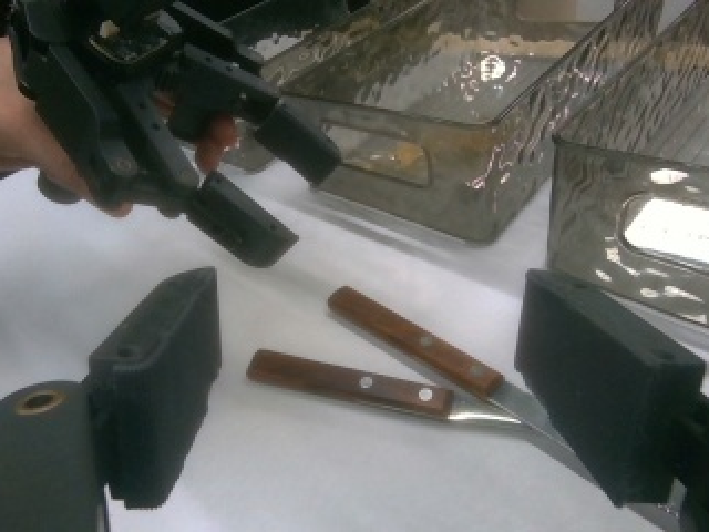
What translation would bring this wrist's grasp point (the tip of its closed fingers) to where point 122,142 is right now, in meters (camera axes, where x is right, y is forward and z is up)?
(-0.084, 0.052, 0.050)

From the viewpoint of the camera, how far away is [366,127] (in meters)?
0.277

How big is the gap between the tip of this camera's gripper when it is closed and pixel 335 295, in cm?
14.7

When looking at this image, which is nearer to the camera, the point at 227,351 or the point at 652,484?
the point at 652,484

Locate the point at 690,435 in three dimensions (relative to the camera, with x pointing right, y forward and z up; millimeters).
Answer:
(46, 69, -23)

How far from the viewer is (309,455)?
20.5cm

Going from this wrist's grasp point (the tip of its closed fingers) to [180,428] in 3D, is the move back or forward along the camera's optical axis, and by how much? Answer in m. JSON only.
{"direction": "back", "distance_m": 0.037}

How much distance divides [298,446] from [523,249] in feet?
0.533

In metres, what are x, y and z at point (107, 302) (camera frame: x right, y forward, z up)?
(-0.162, 0.306, -0.024)

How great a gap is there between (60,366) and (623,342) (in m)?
0.292

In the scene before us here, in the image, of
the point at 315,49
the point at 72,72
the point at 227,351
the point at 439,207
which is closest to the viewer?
the point at 72,72

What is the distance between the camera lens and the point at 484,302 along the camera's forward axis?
251 mm

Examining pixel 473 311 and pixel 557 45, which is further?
pixel 557 45

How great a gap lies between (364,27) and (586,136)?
0.260 meters

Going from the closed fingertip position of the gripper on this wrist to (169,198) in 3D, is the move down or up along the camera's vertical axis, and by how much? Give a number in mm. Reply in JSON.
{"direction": "up", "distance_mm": 31}

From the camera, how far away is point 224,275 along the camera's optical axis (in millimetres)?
304

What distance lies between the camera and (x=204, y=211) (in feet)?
0.589

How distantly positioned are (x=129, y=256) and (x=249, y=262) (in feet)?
0.633

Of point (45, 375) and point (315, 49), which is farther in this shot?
point (315, 49)

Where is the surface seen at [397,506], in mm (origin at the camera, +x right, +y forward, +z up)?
(16, 184, -91)

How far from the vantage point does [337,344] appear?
9.73 inches

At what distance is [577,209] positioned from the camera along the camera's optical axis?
0.732 ft

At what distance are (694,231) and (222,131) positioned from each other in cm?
20.8

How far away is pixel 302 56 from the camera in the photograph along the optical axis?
0.387 metres

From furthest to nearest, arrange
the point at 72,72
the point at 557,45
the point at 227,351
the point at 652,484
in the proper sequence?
the point at 557,45
the point at 227,351
the point at 72,72
the point at 652,484

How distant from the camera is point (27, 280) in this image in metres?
0.340

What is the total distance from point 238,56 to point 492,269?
0.560 ft
